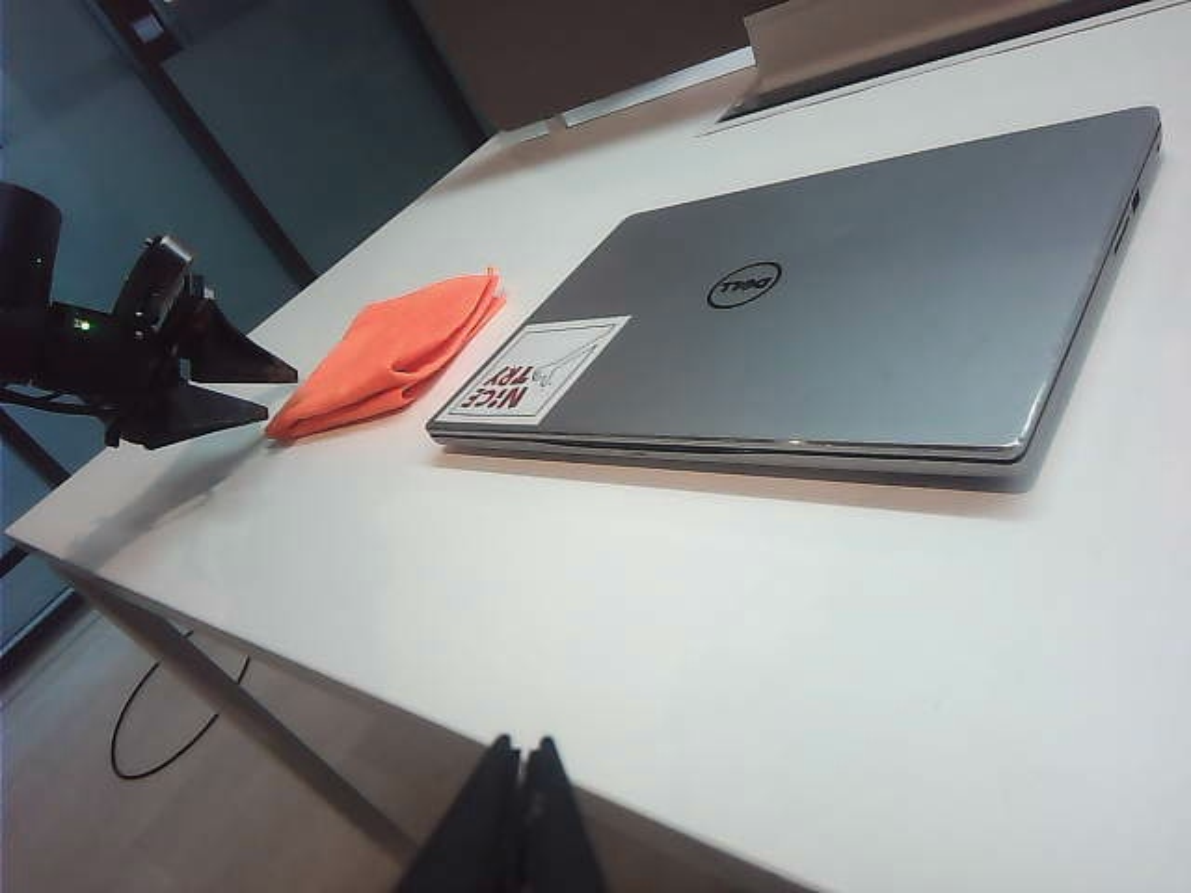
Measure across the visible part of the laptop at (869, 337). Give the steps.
Actual size ~ 33.2 cm
Endpoints: (428, 429), (1107, 288)
Size in the image = sqrt((1107 - 428)**2 + (429 - 288)**2) = 693 px
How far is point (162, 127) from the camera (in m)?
2.58
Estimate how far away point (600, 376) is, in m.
0.42
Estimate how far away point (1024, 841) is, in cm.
19.2
